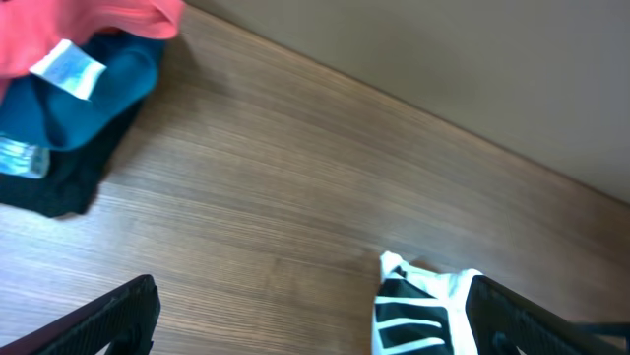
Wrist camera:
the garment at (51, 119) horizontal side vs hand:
left
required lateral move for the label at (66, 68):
left
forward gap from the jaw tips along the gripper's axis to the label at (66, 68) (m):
0.19
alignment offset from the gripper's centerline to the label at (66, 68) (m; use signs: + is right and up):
(-0.20, 0.04)
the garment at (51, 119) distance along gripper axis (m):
0.19
